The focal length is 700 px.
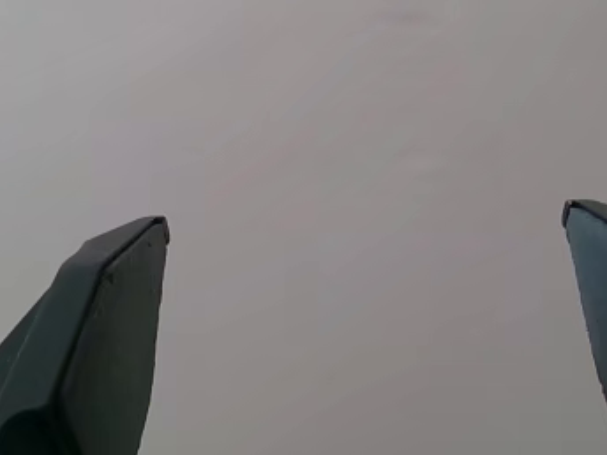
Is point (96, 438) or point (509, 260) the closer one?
point (96, 438)

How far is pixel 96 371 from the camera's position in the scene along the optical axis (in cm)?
9.1

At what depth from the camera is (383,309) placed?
20.7 cm

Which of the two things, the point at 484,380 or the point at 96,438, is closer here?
the point at 96,438

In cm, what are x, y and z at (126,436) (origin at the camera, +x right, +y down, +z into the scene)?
(-2.5, 2.9, 9.9)

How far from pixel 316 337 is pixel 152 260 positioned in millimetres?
91

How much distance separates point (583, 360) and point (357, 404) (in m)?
0.062

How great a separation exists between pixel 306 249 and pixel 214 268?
0.030 m

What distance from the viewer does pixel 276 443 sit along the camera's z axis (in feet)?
0.579

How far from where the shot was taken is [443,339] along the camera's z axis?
196mm

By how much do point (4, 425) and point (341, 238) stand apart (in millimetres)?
164

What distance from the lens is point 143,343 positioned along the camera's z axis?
0.112m

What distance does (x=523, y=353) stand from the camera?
7.48 inches

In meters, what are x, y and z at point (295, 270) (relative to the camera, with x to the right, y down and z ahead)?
(-0.002, 0.013, 0.223)

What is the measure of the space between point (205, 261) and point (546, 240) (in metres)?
0.110

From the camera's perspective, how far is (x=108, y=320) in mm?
98

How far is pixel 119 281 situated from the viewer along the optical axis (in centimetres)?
10.3

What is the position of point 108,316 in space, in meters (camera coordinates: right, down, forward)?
(-0.027, 0.012, 0.098)

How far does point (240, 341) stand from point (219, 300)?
0.061ft

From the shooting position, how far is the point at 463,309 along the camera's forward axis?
0.670 feet
